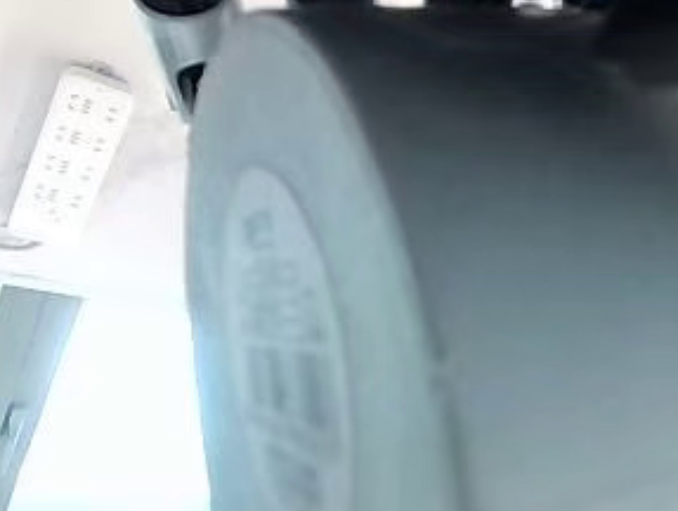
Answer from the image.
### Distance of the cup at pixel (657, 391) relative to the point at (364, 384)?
Looks like 2.7 cm.

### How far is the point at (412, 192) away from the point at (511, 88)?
It's about 1.6 cm.

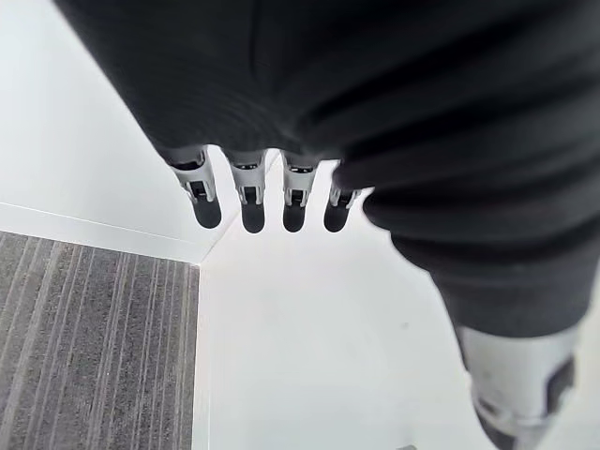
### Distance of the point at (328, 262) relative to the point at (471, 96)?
Looks like 24.9 cm.

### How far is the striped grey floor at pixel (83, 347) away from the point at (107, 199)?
It's about 26.6 cm.

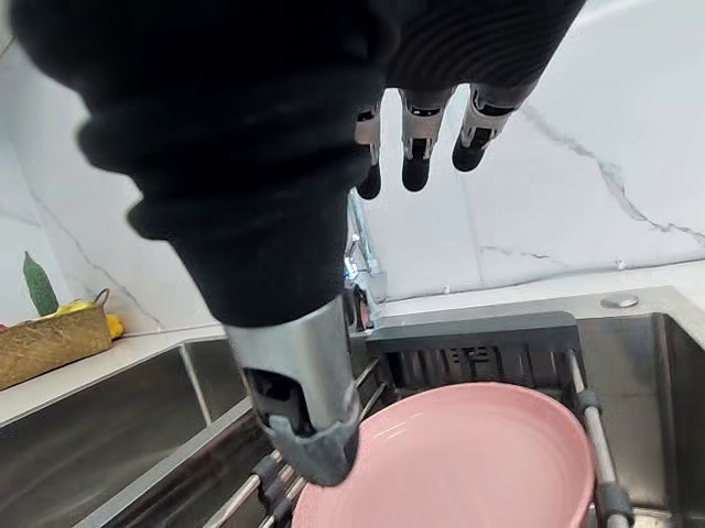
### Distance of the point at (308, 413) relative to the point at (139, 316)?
Looks like 89.7 cm.

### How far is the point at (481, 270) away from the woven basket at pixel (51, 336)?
It's about 81.6 cm.

